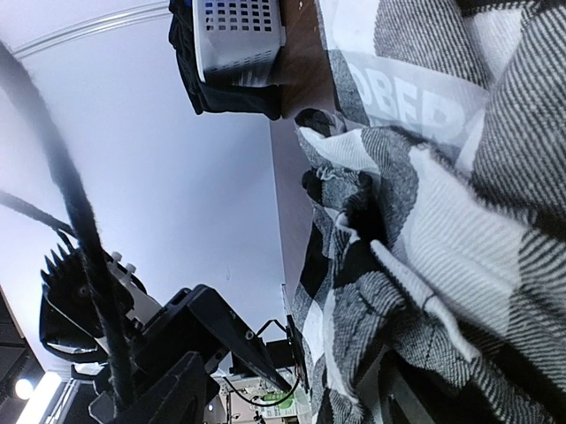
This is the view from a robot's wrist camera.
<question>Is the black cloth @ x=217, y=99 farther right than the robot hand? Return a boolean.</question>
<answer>false</answer>
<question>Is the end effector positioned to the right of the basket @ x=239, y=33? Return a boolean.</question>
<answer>true</answer>
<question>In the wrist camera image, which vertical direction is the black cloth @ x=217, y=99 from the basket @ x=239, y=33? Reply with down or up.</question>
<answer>down</answer>
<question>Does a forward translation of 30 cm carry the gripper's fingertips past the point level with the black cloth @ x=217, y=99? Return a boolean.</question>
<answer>false</answer>
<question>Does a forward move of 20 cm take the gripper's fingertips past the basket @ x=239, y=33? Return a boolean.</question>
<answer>false</answer>
